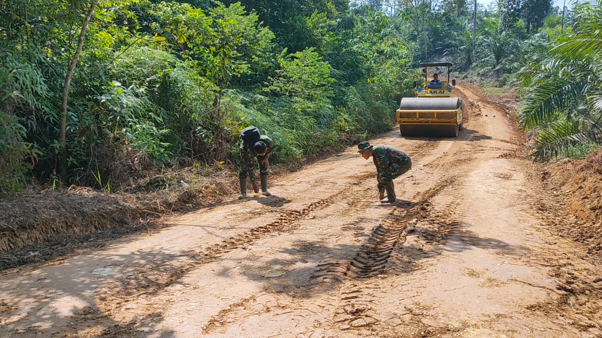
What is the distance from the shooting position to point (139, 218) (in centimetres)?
768

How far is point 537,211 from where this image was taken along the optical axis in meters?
7.73

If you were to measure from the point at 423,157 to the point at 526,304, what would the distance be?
9.45m

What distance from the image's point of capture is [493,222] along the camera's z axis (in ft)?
22.6

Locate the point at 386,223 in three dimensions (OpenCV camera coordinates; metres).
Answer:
(1.21, 0.78, 6.98)

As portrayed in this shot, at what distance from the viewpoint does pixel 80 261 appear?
5.52 metres

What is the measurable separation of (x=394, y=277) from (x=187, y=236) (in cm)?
298

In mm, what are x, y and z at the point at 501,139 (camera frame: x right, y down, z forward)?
(6723, -985, 16516)

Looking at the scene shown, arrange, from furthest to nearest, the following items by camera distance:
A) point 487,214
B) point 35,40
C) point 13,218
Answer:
point 35,40 > point 487,214 > point 13,218

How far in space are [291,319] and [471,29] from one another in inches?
2354

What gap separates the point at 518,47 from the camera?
37.5 m

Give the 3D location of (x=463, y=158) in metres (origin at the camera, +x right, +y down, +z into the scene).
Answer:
(4.29, -0.27, 12.97)

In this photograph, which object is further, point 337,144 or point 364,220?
point 337,144

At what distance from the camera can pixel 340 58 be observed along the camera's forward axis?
2162 cm

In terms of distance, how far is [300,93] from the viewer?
15414 mm

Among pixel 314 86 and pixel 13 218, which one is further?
pixel 314 86

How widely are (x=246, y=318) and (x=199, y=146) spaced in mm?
7255

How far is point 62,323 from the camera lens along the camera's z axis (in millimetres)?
3967

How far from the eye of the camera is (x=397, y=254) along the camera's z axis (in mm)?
5570

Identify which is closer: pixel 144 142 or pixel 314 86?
pixel 144 142

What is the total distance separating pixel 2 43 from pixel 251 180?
4.62 meters

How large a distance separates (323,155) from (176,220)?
23.6ft

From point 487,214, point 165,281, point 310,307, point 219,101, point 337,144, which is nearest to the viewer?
point 310,307
